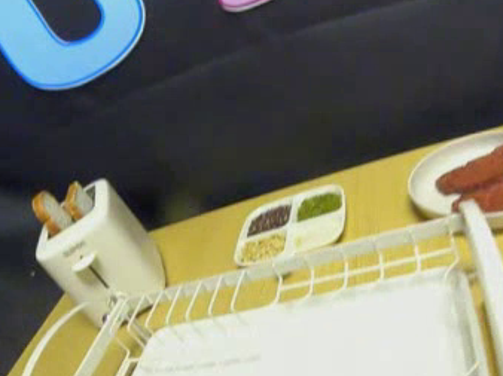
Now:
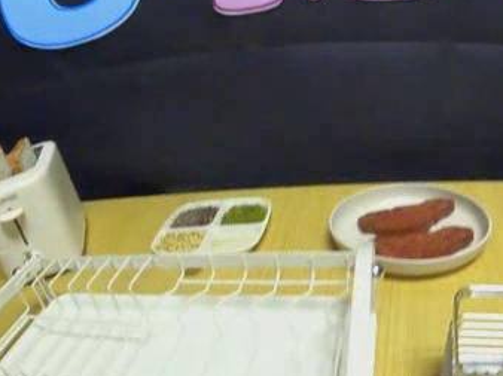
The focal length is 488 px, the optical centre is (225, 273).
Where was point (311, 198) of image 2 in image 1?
[380, 173]
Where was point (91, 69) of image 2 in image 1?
[118, 97]
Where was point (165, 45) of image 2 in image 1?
[186, 56]
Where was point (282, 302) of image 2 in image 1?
[391, 285]
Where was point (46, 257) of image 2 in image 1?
[132, 296]
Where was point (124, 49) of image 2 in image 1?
[145, 70]
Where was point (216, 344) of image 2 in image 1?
[339, 343]
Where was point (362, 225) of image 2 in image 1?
[441, 188]
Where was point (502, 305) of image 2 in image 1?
out of view
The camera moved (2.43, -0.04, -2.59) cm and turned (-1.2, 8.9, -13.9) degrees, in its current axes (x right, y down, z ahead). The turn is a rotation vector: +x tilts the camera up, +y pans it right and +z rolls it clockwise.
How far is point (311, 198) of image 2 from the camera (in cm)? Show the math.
In image 1: (380, 173)
Lens distortion: too large to triangulate
Estimated depth ≈ 71.8 cm
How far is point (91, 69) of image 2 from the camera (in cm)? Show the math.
In image 1: (118, 97)
Lens distortion: too large to triangulate
Estimated depth ≈ 76.2 cm
